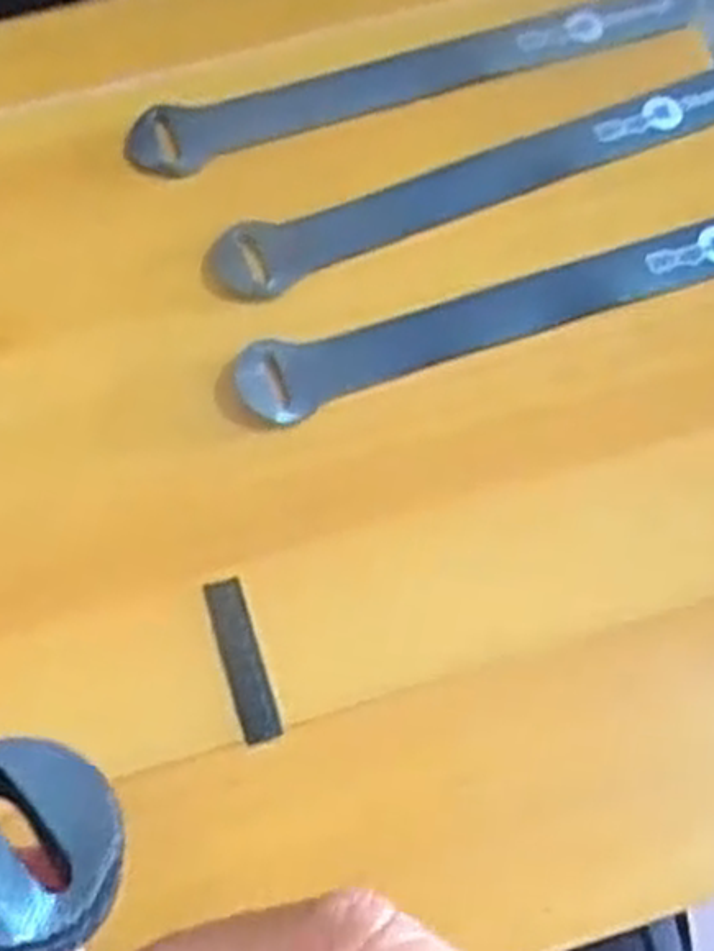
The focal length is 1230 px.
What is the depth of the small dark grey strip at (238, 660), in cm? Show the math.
Opposite edges: (217, 580), (266, 741)
True span ≈ 4.7 cm
Span in the image = √((266 - 217)² + (741 - 580)²) = 168 px
Distance = focal length × true span / span in the image = 1230 × 4.7 / 168 = 34.4 cm
